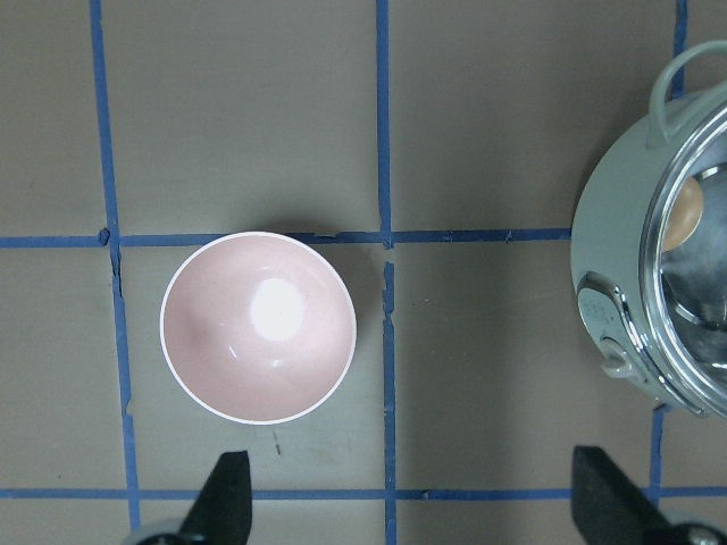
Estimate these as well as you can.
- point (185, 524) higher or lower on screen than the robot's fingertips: lower
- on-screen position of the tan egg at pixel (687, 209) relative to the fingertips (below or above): above
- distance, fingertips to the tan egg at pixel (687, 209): 31.9 cm
